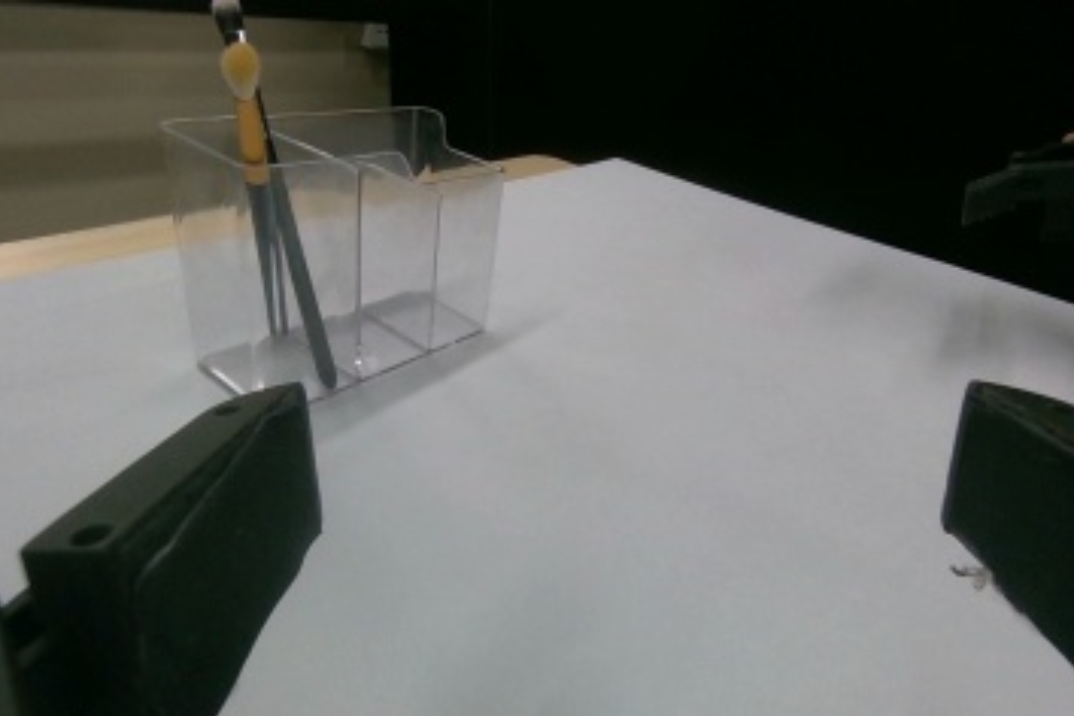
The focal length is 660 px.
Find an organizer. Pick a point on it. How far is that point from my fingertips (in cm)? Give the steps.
Where the fingertips would meet: at (621, 407), depth ≈ 11.4 cm
Organizer: at (338, 241), depth ≈ 24.4 cm
Ahead = object depth − fingertip depth = 24.4 − 11.4 = 13.0 cm
Right of the fingertips ≈ -9.4 cm
Down from the fingertips ≈ -5.3 cm
Straight-line distance = √(ahead² + right² + down²) = √(13.0² + (-9.4)² + (-5.3)²) = 16.9 cm
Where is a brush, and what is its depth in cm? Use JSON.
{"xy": [241, 59], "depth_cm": 17.8}
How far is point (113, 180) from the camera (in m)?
1.357
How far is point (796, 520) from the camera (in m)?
0.259
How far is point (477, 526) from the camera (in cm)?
22.9
